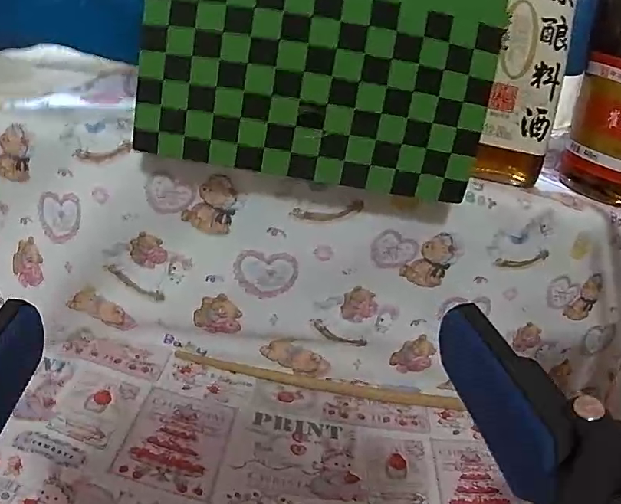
Looking at this photo, what's the depth of the surface at x=156, y=48?
A) 66 mm
B) 196 mm
C) 114 mm
B
How much distance separates the camera from the surface at x=34, y=85?
A) 434 mm
B) 91 mm
C) 154 mm
D) 258 mm
D
The surface at x=275, y=489 closer than 130 mm to the lens?
A) Yes
B) No
B
So how far away from us is the surface at x=466, y=356 in this picture?
A) 103 mm
B) 176 mm
C) 301 mm
D) 515 mm
A
What is the distance between the camera and the surface at x=419, y=109?
A) 777 mm
B) 407 mm
C) 213 mm
C
How far off is the surface at x=395, y=432 from whoever took this picture?
A) 399 mm
B) 280 mm
B
Depth estimate for the surface at x=8, y=227, please.
A) 112 mm
B) 171 mm
C) 73 mm
D) 262 mm
D
